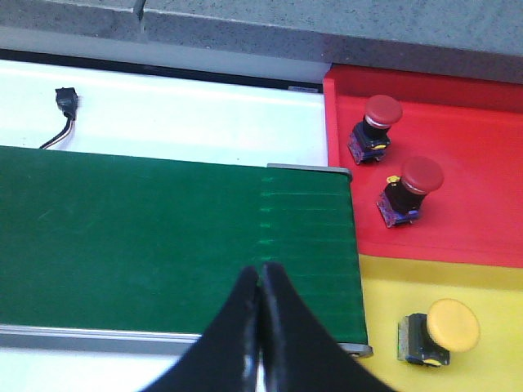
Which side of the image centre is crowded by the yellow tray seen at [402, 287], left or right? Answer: Right.
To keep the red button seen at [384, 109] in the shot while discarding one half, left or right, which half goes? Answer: Left.
